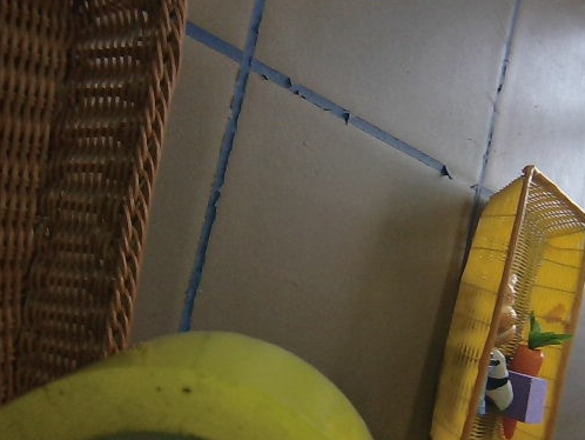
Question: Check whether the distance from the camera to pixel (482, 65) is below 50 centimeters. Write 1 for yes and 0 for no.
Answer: 0

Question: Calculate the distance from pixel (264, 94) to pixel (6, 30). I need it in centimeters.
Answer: 19.3 centimeters

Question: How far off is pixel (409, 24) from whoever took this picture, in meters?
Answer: 0.565 meters

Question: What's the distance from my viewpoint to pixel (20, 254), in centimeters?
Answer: 32.9 centimeters

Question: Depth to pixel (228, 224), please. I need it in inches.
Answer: 17.3 inches

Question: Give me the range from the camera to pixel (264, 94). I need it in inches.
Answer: 17.7 inches

